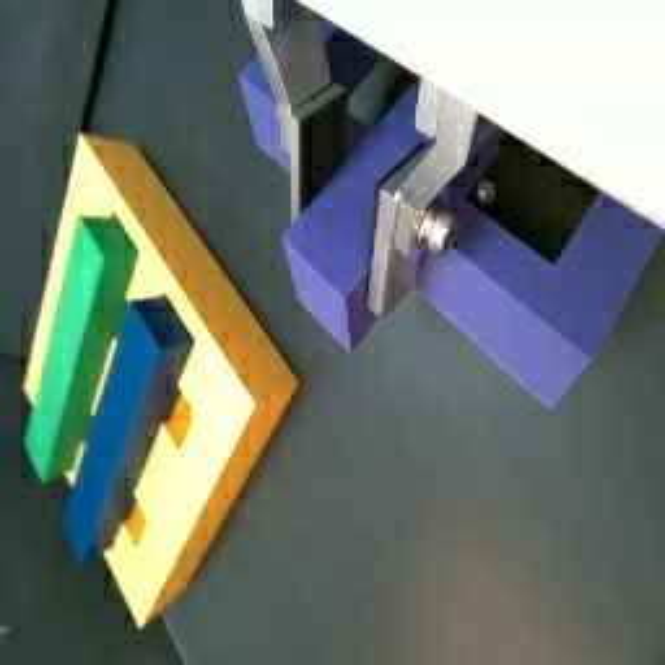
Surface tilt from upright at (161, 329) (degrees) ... 2
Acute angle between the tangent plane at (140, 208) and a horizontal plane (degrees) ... 89
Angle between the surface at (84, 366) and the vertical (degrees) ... 3
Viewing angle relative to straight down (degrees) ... 31
